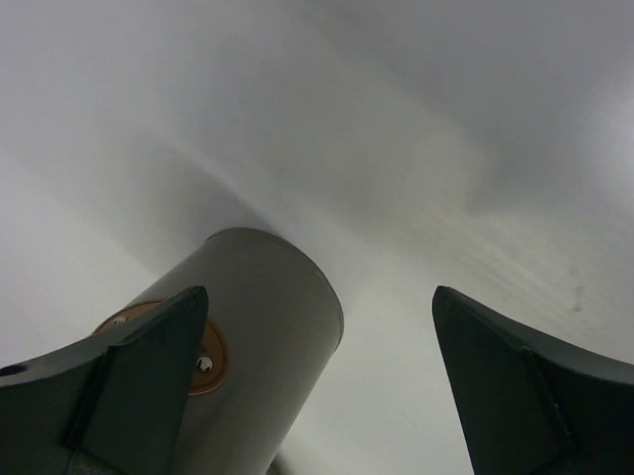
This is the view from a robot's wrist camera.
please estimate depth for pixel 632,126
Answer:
I'd estimate 128 mm.
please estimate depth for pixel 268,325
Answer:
I'd estimate 181 mm.
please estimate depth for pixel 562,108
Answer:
I'd estimate 134 mm.
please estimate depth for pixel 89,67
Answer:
I'd estimate 216 mm.
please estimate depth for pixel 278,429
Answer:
I'd estimate 173 mm.
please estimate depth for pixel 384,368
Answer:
I'd estimate 233 mm.
